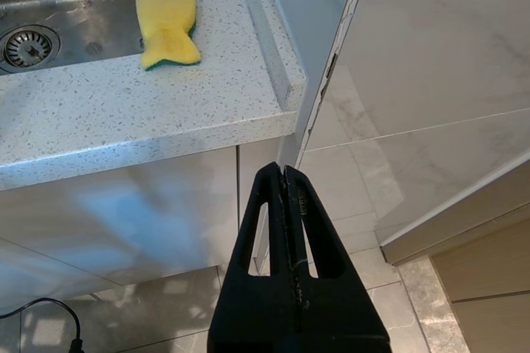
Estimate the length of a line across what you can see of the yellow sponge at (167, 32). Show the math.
True size ≈ 4.9 cm
Edges: (141, 35), (191, 31)
Size in the image = √((191 - 141)² + (35 - 31)²) = 50 px
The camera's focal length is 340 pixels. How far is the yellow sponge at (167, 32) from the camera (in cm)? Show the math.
Distance = focal length · true size / size in the image = 340 · 4.9 / 50 = 33.3 cm
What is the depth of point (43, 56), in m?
0.64
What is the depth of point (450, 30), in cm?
23.5
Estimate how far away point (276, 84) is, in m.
0.31
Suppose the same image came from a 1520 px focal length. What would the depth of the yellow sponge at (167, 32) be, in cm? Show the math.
Distance = focal length · true size / size in the image = 1520 · 4.9 / 50 = 149.0 cm
